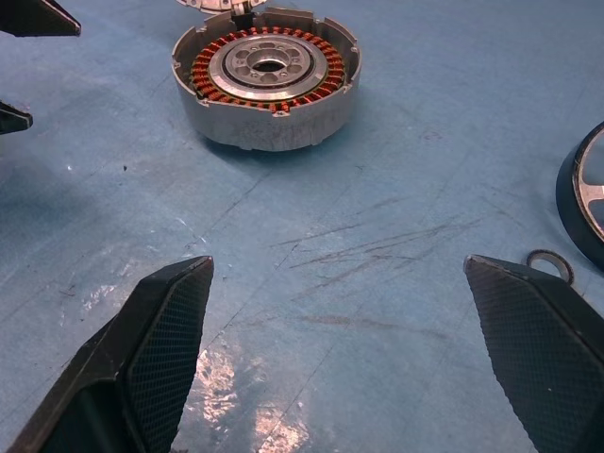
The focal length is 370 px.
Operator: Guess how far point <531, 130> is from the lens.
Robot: 21 centimetres
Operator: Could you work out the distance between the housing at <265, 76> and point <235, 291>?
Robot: 11 centimetres
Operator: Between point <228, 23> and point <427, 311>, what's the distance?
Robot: 19 centimetres
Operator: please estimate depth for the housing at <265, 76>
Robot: 19 centimetres
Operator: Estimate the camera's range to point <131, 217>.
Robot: 17 centimetres
